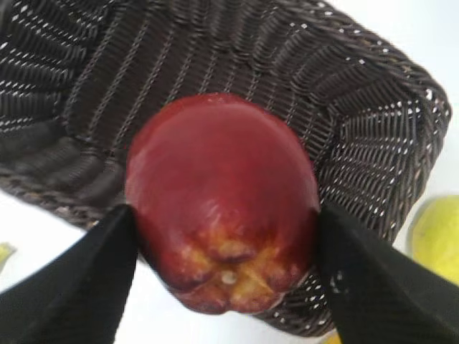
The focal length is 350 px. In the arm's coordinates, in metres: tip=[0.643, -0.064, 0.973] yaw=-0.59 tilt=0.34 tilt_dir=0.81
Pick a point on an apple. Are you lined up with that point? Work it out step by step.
Apple: pixel (222, 193)
Where the gripper would land: (227, 232)
Gap right in the picture ≈ -0.003 m
Gap up in the picture ≈ 0.019 m
Picture right, in the arm's axes = (cos(yaw), sin(yaw)) = (cos(-0.59), sin(-0.59)) = (0.831, -0.556)
Picture up, in the arm's axes = (-sin(yaw), cos(yaw)) = (0.556, 0.831)
Move = gap right × picture right + gap up × picture up = -0.003 × (0.831, -0.556) + 0.019 × (0.556, 0.831) = (0.008, 0.017) m
Goal = tip + move = (0.643, -0.064) + (0.008, 0.017) = (0.651, -0.047) m
Length of the move = √(0.008² + 0.017²) = 0.019 m
Lined up (within 0.02 m)? 0.019 < 0.02, so yes
